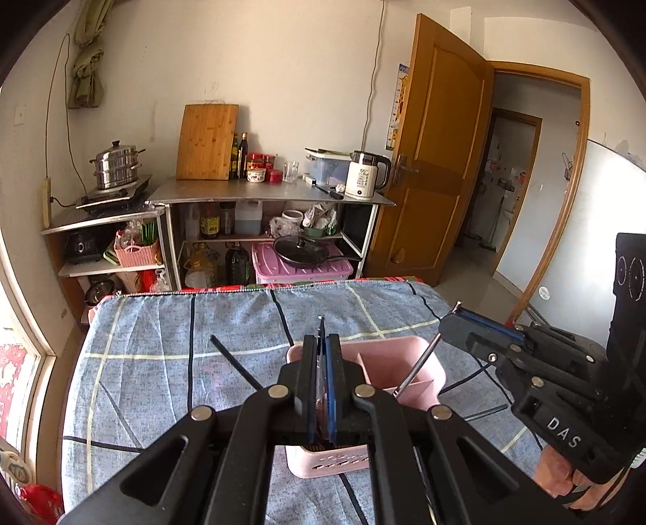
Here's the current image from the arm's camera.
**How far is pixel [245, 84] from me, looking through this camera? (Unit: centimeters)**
approximately 101.9 centimetres

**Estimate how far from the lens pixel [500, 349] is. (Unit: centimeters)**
approximately 10.0 centimetres

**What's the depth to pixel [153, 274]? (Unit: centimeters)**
approximately 115.1 centimetres

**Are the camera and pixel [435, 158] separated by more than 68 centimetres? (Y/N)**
Y

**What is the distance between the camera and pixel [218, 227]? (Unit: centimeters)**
approximately 131.1 centimetres

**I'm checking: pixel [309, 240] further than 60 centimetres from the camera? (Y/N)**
Y

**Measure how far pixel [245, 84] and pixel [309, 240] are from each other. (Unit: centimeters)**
approximately 99.4 centimetres

